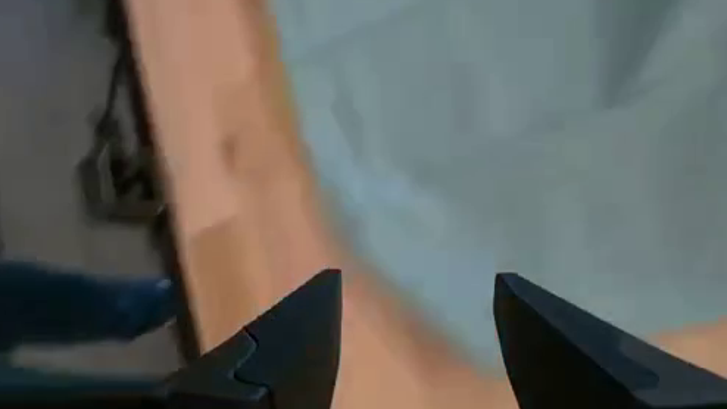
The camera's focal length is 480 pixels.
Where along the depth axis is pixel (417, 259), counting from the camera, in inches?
10.7
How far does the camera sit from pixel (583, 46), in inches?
9.9
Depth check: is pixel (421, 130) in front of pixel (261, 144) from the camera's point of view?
yes
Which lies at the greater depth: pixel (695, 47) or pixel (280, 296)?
pixel (280, 296)
